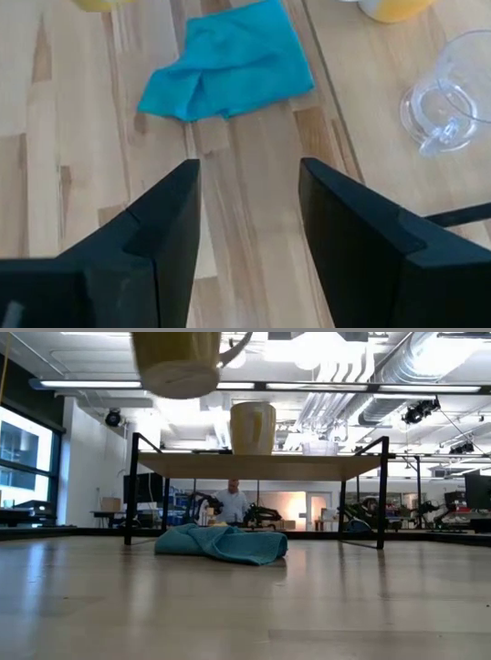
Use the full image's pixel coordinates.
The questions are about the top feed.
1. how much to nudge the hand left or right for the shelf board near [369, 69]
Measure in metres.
0.134 m to the right to line up with the shelf board near [369, 69].
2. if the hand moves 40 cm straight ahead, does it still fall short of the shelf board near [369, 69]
no
